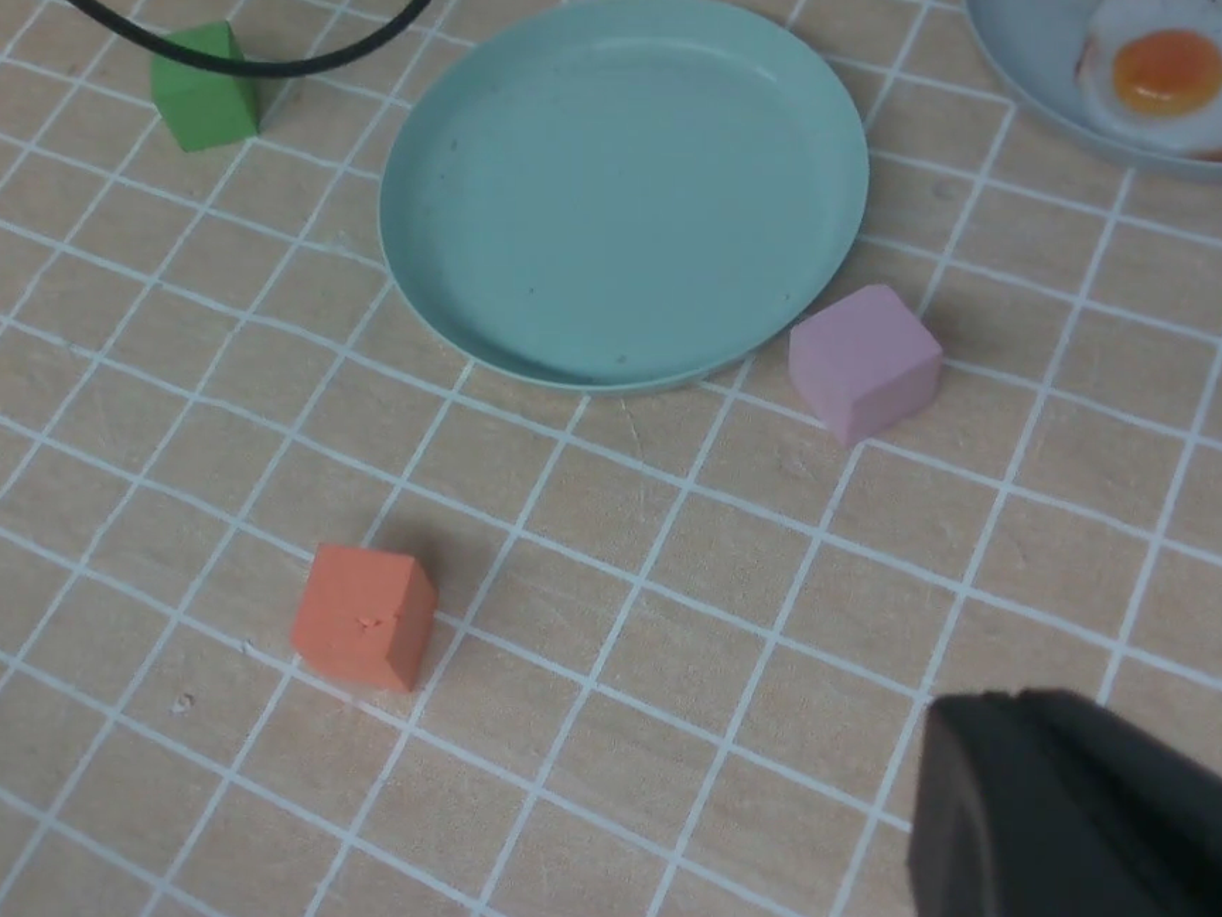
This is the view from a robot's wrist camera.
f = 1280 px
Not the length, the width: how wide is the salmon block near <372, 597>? I'd estimate 4.5 cm.
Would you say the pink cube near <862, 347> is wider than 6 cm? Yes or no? no
